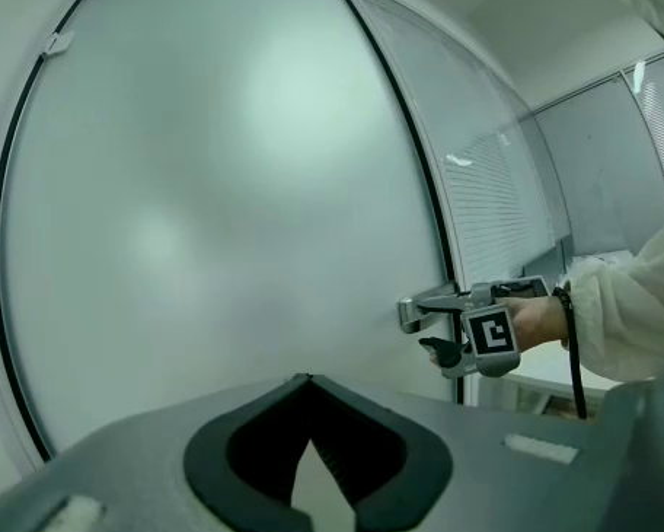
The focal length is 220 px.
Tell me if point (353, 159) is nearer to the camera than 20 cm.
Nope
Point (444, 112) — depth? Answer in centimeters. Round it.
Approx. 63 cm
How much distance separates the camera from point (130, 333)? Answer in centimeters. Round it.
Approx. 21 cm
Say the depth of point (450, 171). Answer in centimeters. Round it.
Approx. 58 cm
